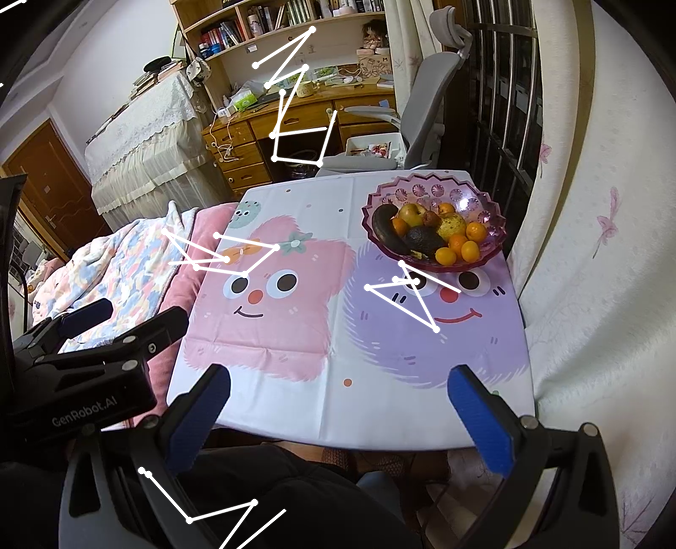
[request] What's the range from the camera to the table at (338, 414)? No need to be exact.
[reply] 353 mm
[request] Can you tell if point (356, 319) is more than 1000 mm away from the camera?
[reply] no
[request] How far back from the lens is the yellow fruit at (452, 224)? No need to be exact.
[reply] 427 mm
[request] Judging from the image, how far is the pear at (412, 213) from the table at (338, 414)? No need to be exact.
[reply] 368 mm
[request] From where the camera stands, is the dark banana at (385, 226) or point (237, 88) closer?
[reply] the dark banana at (385, 226)
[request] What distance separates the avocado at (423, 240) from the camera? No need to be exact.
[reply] 420 mm
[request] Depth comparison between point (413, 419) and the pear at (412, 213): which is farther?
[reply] the pear at (412, 213)
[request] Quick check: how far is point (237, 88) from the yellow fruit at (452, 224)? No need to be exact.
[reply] 1885 mm
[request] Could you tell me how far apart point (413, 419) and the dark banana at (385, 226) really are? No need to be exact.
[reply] 310 mm
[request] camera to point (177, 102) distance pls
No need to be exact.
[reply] 1063 mm
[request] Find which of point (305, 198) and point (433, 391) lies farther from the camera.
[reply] point (305, 198)
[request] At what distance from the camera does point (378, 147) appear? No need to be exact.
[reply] 1008 mm
